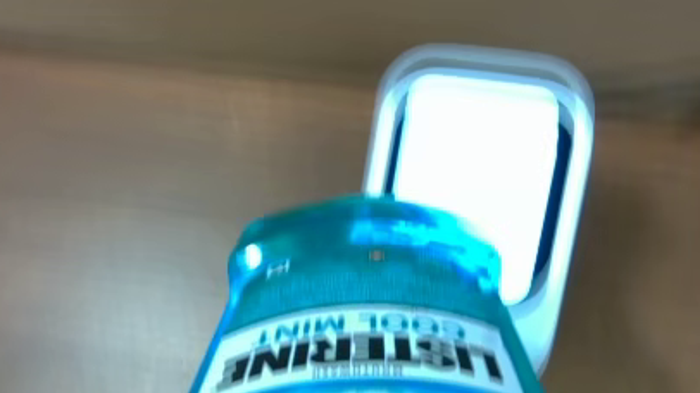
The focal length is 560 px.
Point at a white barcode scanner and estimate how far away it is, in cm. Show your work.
Pixel: (480, 152)
Endpoints: (364, 182), (576, 220)
Size in the image = sqrt((576 - 364)^2 + (220 - 182)^2) = 215 px
Actual size: about 8.7 cm
Distance from the camera = focal length * actual size / size in the image = 560 * 8.7 / 215 = 22.7 cm
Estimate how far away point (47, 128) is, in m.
0.36
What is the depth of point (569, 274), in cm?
28.8
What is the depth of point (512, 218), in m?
0.22
